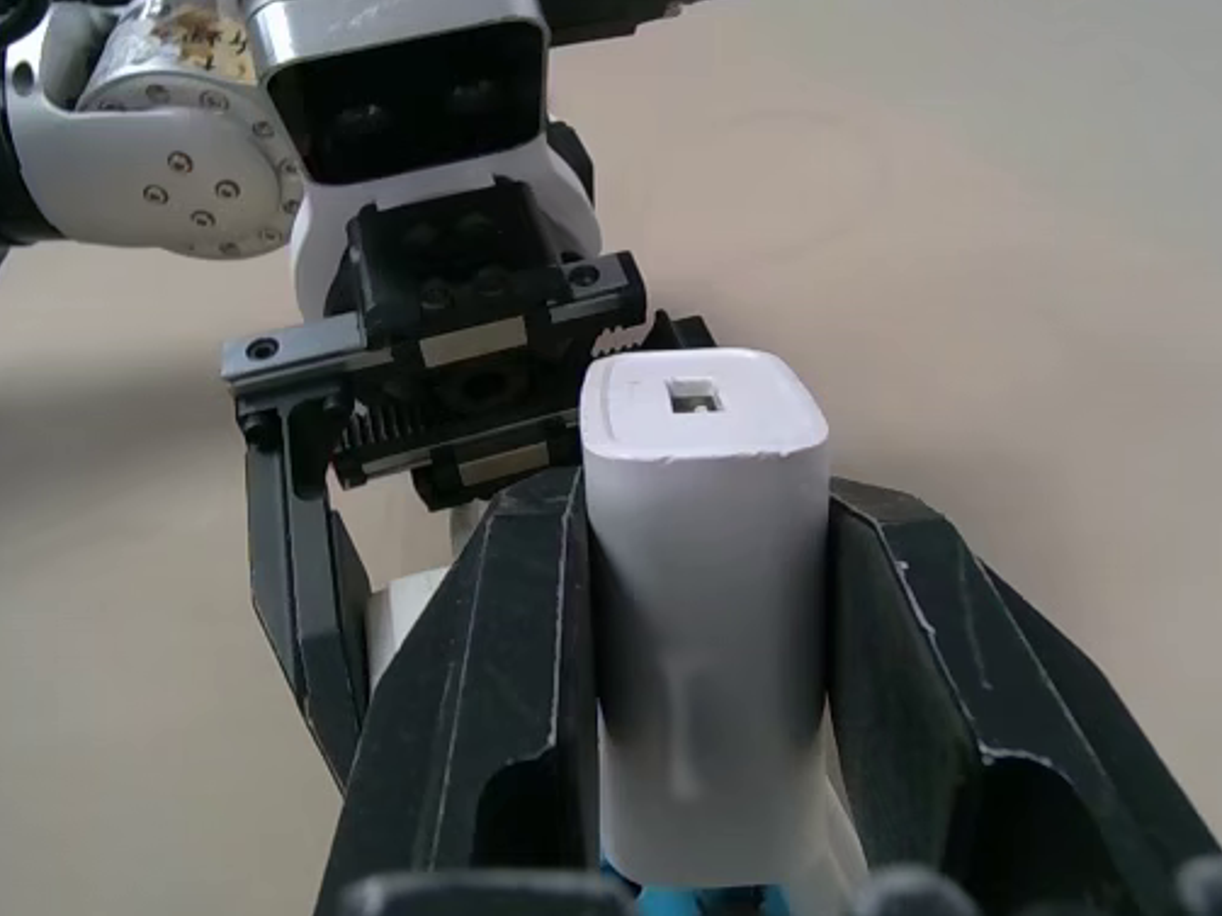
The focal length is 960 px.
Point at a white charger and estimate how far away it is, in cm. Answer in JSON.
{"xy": [708, 440], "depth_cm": 8.1}
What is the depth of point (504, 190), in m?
0.17
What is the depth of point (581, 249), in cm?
18.3
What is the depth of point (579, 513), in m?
0.08
